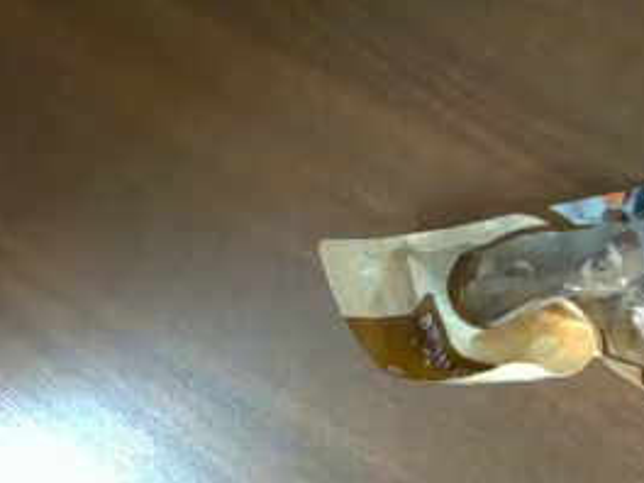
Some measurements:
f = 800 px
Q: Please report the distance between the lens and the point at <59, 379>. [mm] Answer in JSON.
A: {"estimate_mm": 511}
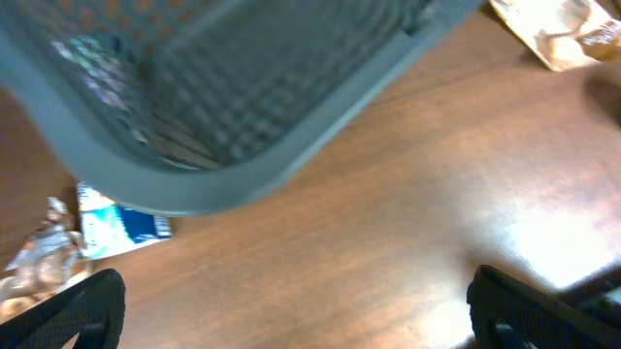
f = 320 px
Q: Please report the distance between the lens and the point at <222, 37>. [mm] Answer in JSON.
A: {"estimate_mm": 413}
